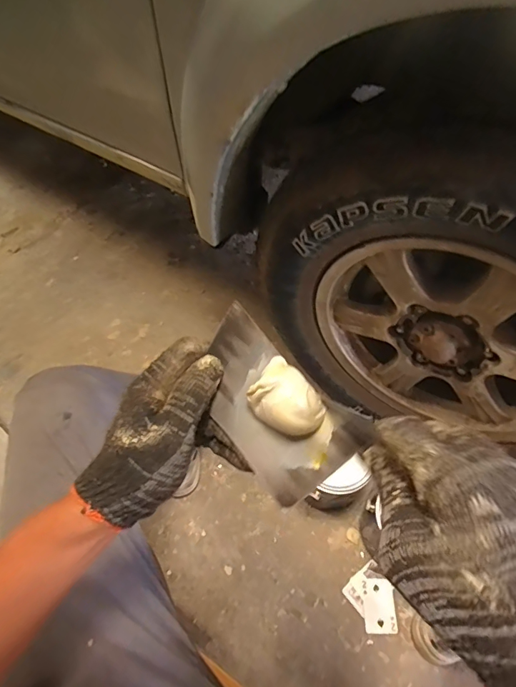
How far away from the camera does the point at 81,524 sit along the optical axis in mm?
278

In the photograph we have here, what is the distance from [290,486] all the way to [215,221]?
1.755 ft

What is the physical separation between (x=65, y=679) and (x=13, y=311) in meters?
0.90

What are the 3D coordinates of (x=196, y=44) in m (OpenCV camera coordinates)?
(-0.071, -0.348, 0.501)

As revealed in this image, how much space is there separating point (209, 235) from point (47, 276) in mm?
608

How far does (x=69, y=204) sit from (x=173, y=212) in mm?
323

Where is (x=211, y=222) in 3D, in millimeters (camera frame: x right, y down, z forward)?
(-77, -202, 716)

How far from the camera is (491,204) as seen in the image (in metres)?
0.43

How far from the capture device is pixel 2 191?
1.27 m

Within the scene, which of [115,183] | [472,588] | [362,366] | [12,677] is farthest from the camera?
[115,183]

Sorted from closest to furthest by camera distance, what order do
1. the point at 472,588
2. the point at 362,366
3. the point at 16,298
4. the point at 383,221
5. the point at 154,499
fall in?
1. the point at 472,588
2. the point at 154,499
3. the point at 383,221
4. the point at 362,366
5. the point at 16,298

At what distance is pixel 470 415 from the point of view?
2.557 feet

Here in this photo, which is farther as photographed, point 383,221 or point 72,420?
point 383,221

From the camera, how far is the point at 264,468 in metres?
0.29

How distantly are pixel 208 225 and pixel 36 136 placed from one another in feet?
3.34

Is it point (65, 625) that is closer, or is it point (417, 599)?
point (417, 599)

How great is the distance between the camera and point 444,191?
0.45 m

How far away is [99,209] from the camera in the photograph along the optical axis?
1270 mm

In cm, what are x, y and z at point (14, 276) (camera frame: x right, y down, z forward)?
(-62.6, -17.4, 110.7)

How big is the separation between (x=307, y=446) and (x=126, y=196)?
118.7 cm

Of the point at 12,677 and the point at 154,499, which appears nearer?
the point at 154,499

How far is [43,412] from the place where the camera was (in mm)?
454

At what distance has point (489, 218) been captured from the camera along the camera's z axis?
1.460 ft
